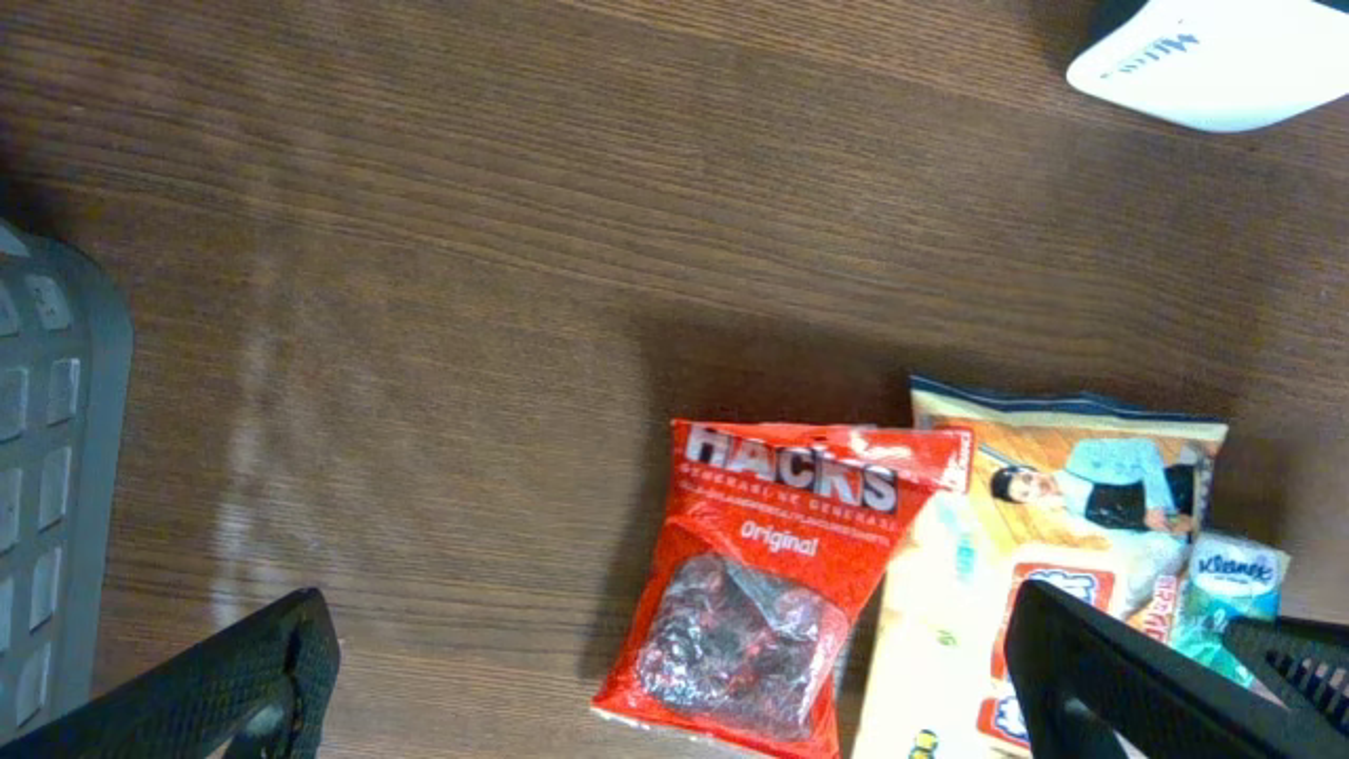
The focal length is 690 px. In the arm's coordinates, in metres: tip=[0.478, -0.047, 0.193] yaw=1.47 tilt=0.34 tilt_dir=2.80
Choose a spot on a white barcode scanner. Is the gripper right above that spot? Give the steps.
White barcode scanner: at (1219, 64)
Spot straight below the gripper: (635, 400)
Error right in the picture ~ 0.212 m
Error up in the picture ~ 0.131 m
Picture right, in the arm's axes = (cos(yaw), sin(yaw)) = (cos(1.47), sin(1.47)) = (0.101, 0.995)
Picture up, in the arm's axes = (-sin(yaw), cos(yaw)) = (-0.995, 0.101)
Move = error right * picture right + error up * picture up = 0.212 * (0.101, 0.995) + 0.131 * (-0.995, 0.101) = (-0.109, 0.224) m
New position = tip + move = (0.478, -0.047) + (-0.109, 0.224) = (0.369, 0.177) m
Length of the move = sqrt((-0.109)**2 + 0.224**2) = 0.249 m
Lined up (within 0.02 m)? 0.249 >= 0.02, so no
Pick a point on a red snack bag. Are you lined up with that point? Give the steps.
Red snack bag: at (797, 496)
Spot straight below the gripper: (635, 400)
Error right in the picture ~ 0.065 m
Error up in the picture ~ -0.035 m
Picture right, in the arm's axes = (cos(yaw), sin(yaw)) = (cos(1.47), sin(1.47)) = (0.101, 0.995)
Picture up, in the arm's axes = (-sin(yaw), cos(yaw)) = (-0.995, 0.101)
Move = error right * picture right + error up * picture up = 0.065 * (0.101, 0.995) + (-0.035) * (-0.995, 0.101) = (0.041, 0.061) m
New position = tip + move = (0.478, -0.047) + (0.041, 0.061) = (0.519, 0.014) m
Length of the move = sqrt(0.041**2 + 0.061**2) = 0.073 m
Lined up (within 0.02 m)? 0.073 >= 0.02, so no
